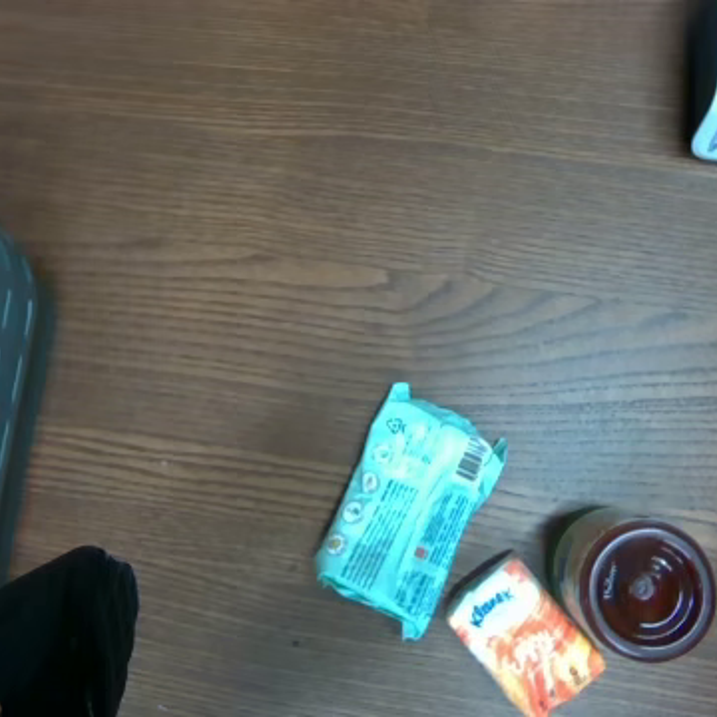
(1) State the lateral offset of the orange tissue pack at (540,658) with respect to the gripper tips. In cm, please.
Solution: 5.9 cm to the right
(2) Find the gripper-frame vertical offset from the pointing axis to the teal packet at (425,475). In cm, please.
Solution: 14.6 cm down
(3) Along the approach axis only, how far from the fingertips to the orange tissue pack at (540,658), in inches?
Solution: 6.6 in
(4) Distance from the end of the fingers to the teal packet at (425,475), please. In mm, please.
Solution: 271 mm
